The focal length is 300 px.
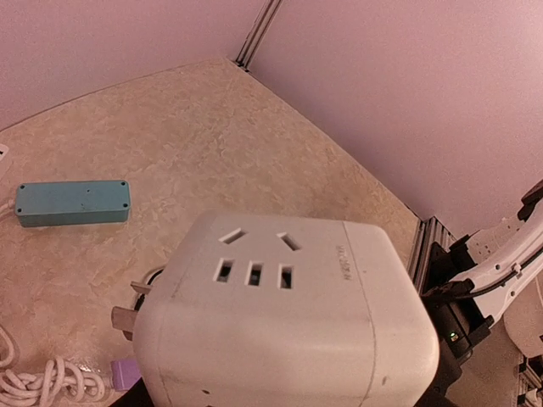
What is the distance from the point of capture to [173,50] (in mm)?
596

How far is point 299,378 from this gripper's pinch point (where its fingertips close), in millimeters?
56

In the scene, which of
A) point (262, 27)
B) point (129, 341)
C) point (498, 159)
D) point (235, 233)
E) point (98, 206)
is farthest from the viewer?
point (262, 27)

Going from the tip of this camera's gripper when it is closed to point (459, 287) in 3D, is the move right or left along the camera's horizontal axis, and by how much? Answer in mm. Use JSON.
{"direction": "right", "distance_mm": 178}

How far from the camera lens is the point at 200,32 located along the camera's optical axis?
0.619 m

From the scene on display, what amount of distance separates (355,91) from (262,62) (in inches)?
11.89

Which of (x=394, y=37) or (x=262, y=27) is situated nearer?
(x=394, y=37)

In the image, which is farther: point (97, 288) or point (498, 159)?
point (498, 159)

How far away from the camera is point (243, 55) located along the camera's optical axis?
2.764 ft

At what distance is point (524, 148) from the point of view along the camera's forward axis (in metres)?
0.554

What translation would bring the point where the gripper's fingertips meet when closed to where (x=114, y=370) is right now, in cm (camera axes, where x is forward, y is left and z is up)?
(13.5, 15.2, -10.9)

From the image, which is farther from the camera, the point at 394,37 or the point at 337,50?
the point at 337,50

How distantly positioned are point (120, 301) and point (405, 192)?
757 millimetres

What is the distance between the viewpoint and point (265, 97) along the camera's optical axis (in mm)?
743

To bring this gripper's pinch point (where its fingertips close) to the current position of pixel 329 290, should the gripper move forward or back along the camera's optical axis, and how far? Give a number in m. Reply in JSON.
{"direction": "back", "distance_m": 0.037}

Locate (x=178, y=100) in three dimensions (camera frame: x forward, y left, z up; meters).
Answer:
(0.579, 0.195, 0.216)

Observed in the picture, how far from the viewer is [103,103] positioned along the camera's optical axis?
480 millimetres

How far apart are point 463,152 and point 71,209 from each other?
2.712 feet

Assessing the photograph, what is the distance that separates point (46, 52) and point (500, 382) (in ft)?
3.861

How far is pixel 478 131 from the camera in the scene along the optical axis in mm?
611

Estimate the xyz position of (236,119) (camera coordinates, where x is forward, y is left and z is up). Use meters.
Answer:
(0.623, 0.077, 0.180)

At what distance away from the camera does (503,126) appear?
1.854ft

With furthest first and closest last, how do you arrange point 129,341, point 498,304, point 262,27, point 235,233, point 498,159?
point 262,27 > point 498,159 > point 129,341 > point 498,304 > point 235,233

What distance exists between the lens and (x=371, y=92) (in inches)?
28.36

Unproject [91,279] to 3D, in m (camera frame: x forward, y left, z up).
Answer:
(0.310, 0.219, -0.091)

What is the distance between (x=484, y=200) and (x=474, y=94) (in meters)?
0.288

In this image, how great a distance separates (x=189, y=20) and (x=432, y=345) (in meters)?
0.699
